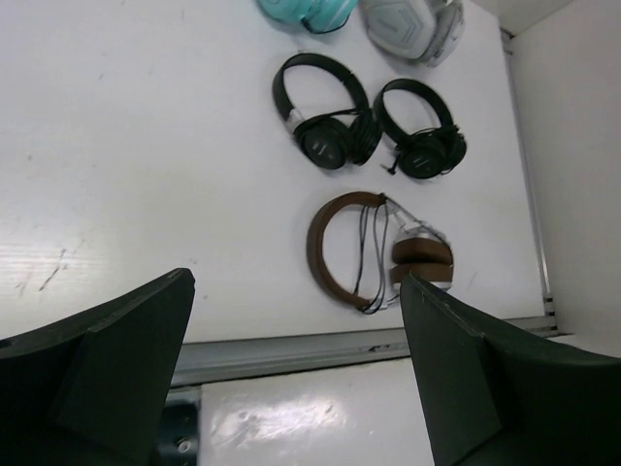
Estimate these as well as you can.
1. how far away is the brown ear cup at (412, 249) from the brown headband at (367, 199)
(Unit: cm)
roughly 9.3 cm
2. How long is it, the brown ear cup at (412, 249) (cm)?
It comes to about 7.8 cm.
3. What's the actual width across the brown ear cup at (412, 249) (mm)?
32 mm
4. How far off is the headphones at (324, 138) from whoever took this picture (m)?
0.467 m or so.
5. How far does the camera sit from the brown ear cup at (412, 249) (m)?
0.518 m.
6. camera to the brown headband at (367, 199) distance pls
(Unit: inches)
It's roughly 20.1 in from the lens.
